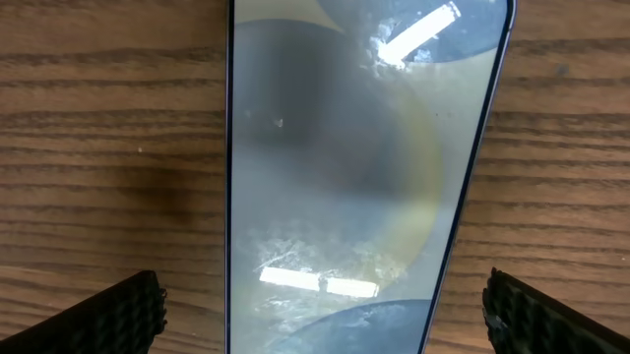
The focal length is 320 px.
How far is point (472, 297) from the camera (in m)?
0.123
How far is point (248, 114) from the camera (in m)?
0.097
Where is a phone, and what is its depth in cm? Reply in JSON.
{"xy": [364, 77], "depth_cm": 9.3}
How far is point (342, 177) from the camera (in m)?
0.103
